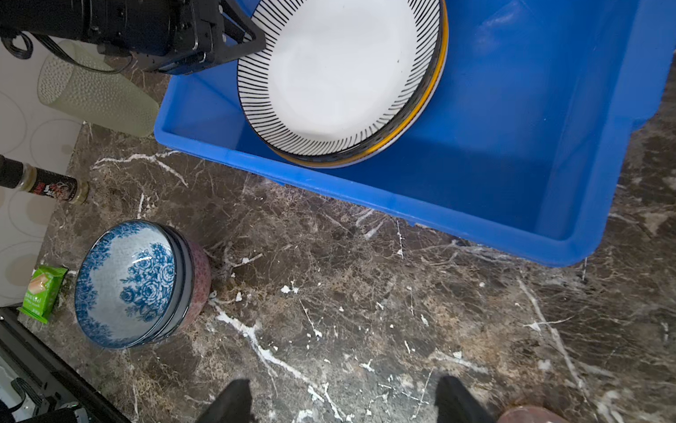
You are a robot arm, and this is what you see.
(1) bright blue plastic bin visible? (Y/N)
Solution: Y
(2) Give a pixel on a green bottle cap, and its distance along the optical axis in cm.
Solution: Not in view
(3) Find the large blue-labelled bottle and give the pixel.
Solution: Not in view
